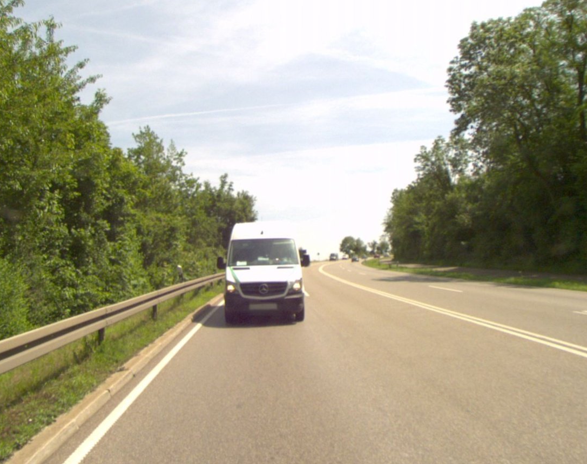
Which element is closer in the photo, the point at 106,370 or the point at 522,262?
the point at 106,370

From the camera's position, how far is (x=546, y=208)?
38.8m

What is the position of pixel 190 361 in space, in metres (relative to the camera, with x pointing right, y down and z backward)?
(-1.75, 2.16, -7.93)

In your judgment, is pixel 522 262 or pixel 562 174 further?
pixel 522 262

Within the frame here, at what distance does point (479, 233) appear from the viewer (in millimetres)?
50818

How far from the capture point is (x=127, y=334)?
10.2 metres

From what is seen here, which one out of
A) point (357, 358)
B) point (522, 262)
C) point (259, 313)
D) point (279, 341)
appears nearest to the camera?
point (357, 358)

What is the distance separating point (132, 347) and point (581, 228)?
33583mm

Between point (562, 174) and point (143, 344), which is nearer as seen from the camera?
point (143, 344)

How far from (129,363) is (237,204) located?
43963 mm

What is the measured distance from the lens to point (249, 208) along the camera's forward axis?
5104 centimetres

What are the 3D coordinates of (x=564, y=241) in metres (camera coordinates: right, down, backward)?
(18.51, 0.76, -35.82)

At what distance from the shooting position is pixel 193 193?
31.3m

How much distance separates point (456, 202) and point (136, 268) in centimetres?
4695

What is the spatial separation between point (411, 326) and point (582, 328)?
350 cm

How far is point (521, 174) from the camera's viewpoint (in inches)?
1544

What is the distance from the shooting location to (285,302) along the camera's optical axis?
11.7m

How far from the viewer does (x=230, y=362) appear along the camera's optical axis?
7.85 meters

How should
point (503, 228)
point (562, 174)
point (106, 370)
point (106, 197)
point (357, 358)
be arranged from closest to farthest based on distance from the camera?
point (106, 370)
point (357, 358)
point (106, 197)
point (562, 174)
point (503, 228)

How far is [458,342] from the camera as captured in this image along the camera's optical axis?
9.30 m

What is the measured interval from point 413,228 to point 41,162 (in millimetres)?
74555

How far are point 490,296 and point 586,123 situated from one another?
29.0 metres

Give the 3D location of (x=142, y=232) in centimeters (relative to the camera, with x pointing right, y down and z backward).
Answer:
(-656, 6, -2051)
